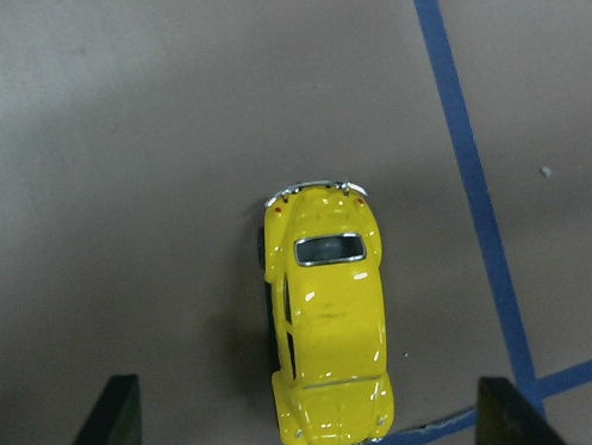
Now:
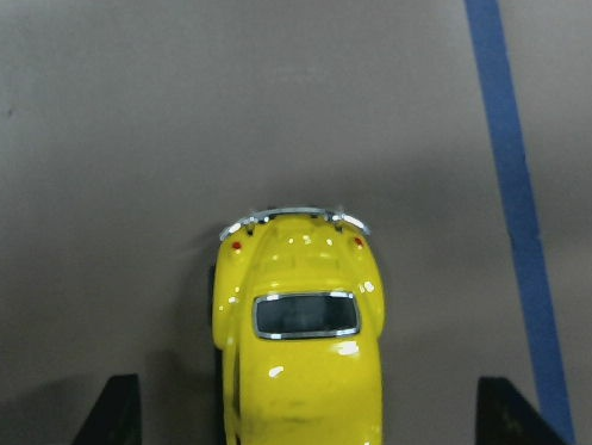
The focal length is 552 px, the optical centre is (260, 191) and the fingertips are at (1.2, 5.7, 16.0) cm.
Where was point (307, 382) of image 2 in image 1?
[333, 291]
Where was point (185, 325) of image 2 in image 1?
[243, 272]
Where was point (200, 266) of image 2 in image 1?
[251, 230]
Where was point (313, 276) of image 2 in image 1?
[332, 224]
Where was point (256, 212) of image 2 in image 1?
[289, 186]
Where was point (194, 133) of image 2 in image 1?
[240, 135]
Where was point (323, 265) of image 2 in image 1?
[338, 217]
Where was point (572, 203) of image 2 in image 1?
[508, 165]
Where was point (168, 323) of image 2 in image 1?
[231, 272]
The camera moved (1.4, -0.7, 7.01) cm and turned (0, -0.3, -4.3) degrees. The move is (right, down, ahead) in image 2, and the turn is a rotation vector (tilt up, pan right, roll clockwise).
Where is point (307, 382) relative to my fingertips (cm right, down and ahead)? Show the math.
Same point in image 1: (333, 291)
Lens distortion: small
Corrected for the turn = (333, 291) rotated by (0, 0.3, 4.3) degrees = (328, 296)
Parallax in y = 296 - 382 = -86 px
Pixels from centre = 296 - 191 = 105 px
Depth = (focal length * move down - pixels from centre * move ahead) / parallax = (552 * (-0.7) - 105 * 7.01) / (-86) = (-386.4 - 736.05) / (-86) = -1122.45 / (-86) = 13.1 cm
Right of the camera = (x - centre x) * depth / focal length = (307 - 260) * 13.1 / 552 = 1.1 cm
Down from the camera = (y - centre y) * depth / focal length = (382 - 191) * 13.1 / 552 = 4.5 cm
From the fingertips = (right, down, depth) - fingertips = (1.1, 4.5, 13.1) - (1.2, 5.7, 16.0) = (-0.1, -1.2, -2.9) cm
Would closing now pinch that exact spot? maybe
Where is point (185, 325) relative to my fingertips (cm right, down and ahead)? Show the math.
Same point in image 1: (243, 272)
Lens distortion: small
Corrected for the turn = (243, 272) rotated by (0, 0.3, 4.3) degrees = (240, 271)
Parallax in x = 240 - 185 = 55 px
Pixels from centre = 240 - 260 = -20 px
Depth = (focal length * move right - pixels from centre * move ahead) / parallax = (552 * 1.4 - (-20) * 7.01) / 55 = (772.8 - (-140.2)) / 55 = 913 / 55 = 16.6 cm
Right of the camera = (x - centre x) * depth / focal length = (185 - 260) * 16.6 / 552 = -2.3 cm
Down from the camera = (y - centre y) * depth / focal length = (325 - 191) * 16.6 / 552 = 4.0 cm
From the fingertips = (right, down, depth) - fingertips = (-2.3, 4.0, 16.6) - (1.2, 5.7, 16.0) = (-3.5, -1.7, 0.6) cm
Would closing now pinch that exact spot? maybe
